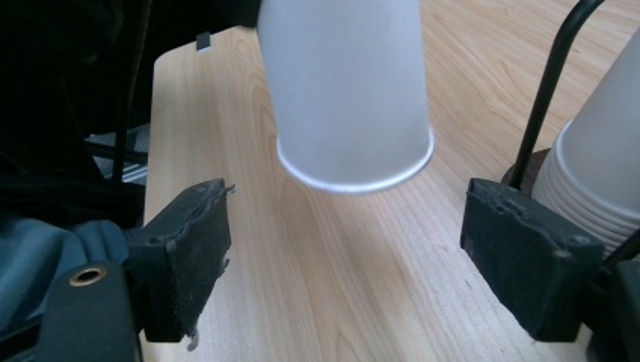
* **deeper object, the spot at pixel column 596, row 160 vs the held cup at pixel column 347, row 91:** The spot at pixel column 596, row 160
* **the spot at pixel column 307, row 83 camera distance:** 116 mm
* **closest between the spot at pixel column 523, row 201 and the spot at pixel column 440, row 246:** The spot at pixel column 523, row 201
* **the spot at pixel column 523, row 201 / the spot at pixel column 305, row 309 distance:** 153 mm
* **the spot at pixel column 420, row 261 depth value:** 204 mm
